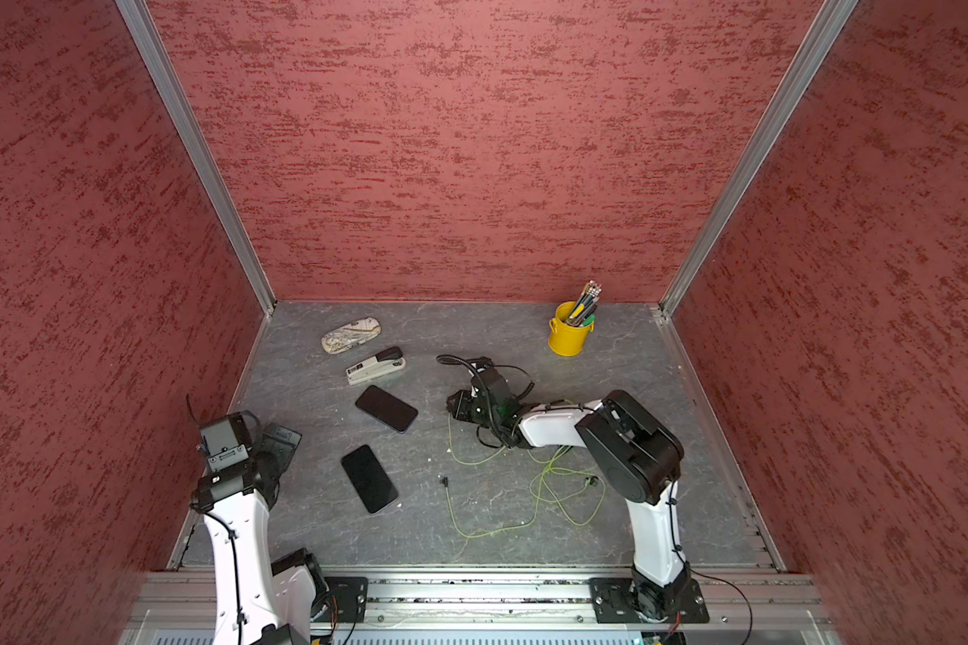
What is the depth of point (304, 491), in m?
0.888
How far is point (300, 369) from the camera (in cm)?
108.3
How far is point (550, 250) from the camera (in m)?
1.119
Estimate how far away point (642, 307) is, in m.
1.240
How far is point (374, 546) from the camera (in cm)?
82.0
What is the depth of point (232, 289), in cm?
107.6
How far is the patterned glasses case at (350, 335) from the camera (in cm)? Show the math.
Real span ≈ 16.9 cm
Endpoints: (321, 349), (378, 321)
Span in pixels = sqrt((378 - 321)^2 + (349 - 321)^2) = 64 px
Focal length ≈ 420 px
Depth = focal length * real span / span in pixels = 420 * 16.9 / 64 = 110.9 cm
